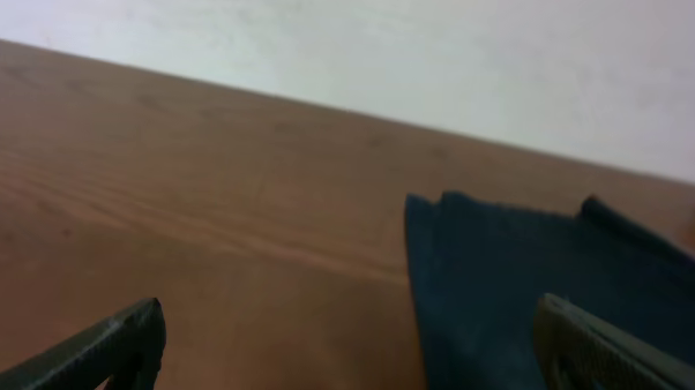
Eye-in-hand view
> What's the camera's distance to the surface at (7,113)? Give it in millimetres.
Around 438 mm.
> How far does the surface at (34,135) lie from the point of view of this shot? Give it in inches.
Looks like 16.2 in.
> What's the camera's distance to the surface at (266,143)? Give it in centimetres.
The depth is 48.0 cm.
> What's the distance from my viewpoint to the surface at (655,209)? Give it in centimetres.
Close to 51.2 cm.
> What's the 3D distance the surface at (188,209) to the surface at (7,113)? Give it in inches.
Around 11.3 in.
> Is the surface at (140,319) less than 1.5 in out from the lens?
no
